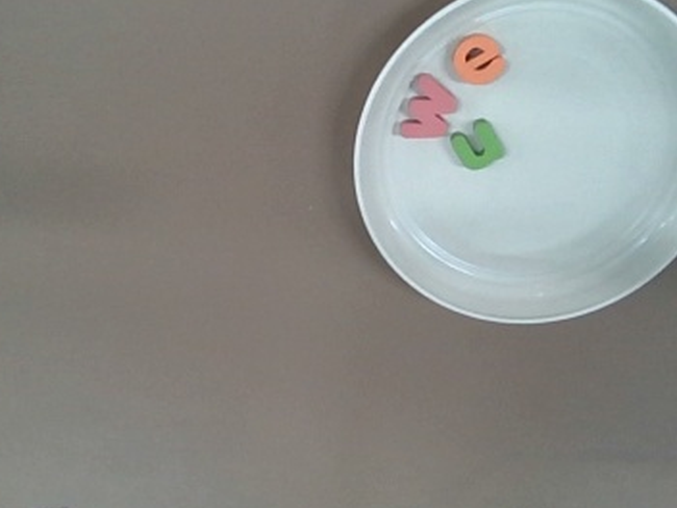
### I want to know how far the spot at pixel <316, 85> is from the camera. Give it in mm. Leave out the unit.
412

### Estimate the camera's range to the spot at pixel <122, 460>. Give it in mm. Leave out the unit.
546

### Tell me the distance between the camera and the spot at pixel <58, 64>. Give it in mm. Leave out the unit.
414

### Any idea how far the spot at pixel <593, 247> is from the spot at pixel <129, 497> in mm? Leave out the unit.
383

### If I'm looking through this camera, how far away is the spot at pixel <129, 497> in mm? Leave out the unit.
563

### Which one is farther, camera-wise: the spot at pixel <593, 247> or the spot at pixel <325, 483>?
spot at pixel <325, 483>

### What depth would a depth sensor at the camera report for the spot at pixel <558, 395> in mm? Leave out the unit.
497

